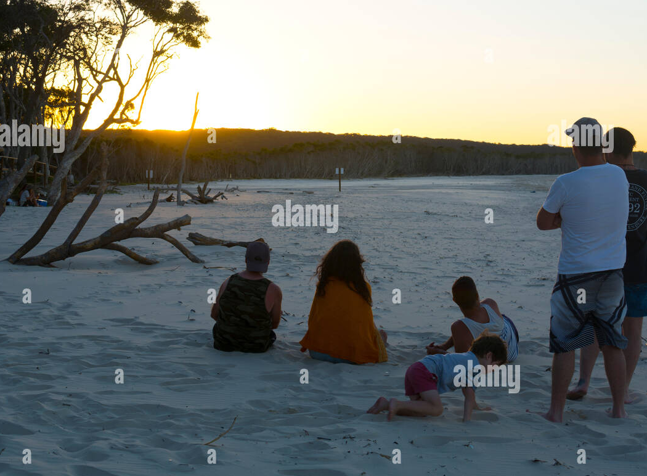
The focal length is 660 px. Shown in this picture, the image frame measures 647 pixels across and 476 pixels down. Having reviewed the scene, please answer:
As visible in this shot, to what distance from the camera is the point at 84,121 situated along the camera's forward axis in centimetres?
2826

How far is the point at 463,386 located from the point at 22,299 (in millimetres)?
5218

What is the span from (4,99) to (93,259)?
98.4 feet

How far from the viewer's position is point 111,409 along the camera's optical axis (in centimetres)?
400

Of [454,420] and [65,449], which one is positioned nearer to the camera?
[65,449]

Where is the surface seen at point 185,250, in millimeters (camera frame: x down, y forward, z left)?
(189, 9804, 2056)

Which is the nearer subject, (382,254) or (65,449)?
(65,449)

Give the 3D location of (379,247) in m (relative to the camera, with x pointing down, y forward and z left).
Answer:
(0.17, 11.93, -1.00)

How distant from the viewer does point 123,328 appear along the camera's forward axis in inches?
240

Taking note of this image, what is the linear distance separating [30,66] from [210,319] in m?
29.3

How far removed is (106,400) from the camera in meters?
4.17

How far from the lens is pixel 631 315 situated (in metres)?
4.27

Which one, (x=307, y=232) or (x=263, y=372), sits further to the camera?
(x=307, y=232)

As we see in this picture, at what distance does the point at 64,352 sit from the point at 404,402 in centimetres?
285

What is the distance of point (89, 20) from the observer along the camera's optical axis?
28660 millimetres

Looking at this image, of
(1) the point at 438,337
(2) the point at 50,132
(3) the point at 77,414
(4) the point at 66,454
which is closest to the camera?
(4) the point at 66,454

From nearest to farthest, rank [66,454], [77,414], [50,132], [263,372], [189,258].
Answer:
[66,454]
[77,414]
[263,372]
[189,258]
[50,132]

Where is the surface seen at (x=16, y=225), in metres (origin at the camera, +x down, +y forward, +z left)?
(-0.29, 15.58, 7.33)

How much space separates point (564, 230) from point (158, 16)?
28825mm

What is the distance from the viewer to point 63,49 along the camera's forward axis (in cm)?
2832

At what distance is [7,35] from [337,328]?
85.7 feet

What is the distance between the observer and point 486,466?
3334 mm

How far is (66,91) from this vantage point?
3621 cm
